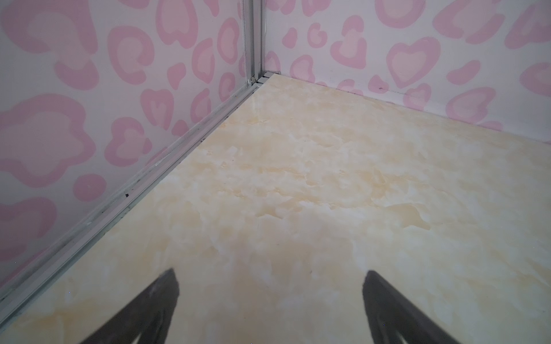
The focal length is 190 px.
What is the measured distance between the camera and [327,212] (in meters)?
0.21

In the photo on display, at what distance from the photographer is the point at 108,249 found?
0.18m

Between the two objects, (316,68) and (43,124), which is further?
(316,68)

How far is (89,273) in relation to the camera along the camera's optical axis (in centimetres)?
16.5

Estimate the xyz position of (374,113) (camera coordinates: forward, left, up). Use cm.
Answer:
(32.5, -18.0, 9.2)

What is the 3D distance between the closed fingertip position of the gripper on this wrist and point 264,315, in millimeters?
76

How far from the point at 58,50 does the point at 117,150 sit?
11.0 centimetres

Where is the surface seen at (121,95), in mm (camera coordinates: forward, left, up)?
(236, 180, 88)

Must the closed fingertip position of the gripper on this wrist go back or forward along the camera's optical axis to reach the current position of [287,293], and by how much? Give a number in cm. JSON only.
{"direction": "forward", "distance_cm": 6.5}

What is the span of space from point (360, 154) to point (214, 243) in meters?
0.21

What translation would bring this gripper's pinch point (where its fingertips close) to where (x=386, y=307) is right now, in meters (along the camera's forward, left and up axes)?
(-0.019, -0.047, 0.001)

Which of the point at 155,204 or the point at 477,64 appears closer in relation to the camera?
the point at 155,204

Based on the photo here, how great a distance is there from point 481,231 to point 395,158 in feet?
0.35

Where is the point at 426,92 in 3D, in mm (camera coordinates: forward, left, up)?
(345, -284, 134)

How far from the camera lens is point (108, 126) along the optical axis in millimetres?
236

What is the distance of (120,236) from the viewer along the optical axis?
0.607 feet

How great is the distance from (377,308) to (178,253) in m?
0.16

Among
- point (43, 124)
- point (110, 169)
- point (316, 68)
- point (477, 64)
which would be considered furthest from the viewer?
point (316, 68)

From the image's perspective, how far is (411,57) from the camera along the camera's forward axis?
0.33 meters

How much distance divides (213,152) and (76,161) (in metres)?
0.15

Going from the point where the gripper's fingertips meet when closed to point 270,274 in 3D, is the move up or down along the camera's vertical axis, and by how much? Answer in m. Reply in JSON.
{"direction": "down", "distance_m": 0.033}

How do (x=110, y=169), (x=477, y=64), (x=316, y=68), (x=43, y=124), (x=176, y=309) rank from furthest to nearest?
(x=316, y=68) > (x=477, y=64) > (x=110, y=169) > (x=43, y=124) > (x=176, y=309)

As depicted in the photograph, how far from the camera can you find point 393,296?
72 millimetres

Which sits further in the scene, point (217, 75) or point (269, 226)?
point (217, 75)

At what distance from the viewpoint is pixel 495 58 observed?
0.28 m

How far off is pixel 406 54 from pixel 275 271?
0.39 metres

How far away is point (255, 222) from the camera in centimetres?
19.7
